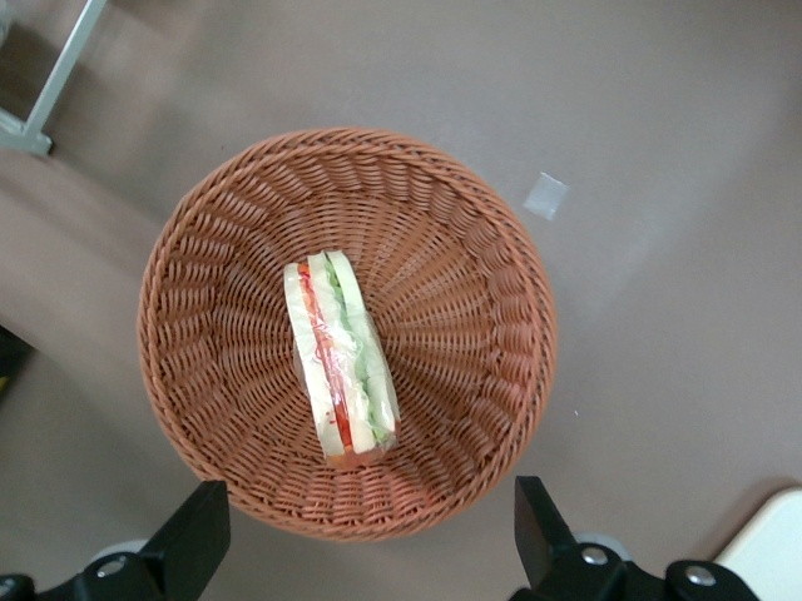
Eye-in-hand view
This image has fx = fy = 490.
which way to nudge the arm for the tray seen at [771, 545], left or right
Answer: Right.
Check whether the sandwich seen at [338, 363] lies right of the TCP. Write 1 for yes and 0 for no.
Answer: 0
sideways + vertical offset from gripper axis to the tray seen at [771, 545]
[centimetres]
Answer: Move the gripper 32.1 cm right and 18.6 cm down.
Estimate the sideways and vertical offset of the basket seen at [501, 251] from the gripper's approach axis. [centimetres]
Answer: You'd move 8.0 cm right and 6.2 cm up.
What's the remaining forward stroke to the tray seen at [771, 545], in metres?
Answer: Still 0.214 m.
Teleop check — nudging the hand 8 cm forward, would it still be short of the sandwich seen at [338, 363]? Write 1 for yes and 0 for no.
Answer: 1
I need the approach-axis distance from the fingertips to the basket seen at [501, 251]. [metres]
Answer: 0.185 m ahead.
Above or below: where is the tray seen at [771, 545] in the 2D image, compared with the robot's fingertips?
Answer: The tray seen at [771, 545] appears below the robot's fingertips in the 2D image.
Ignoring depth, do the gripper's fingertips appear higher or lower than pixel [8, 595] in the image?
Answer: The gripper's fingertips are higher in the image.
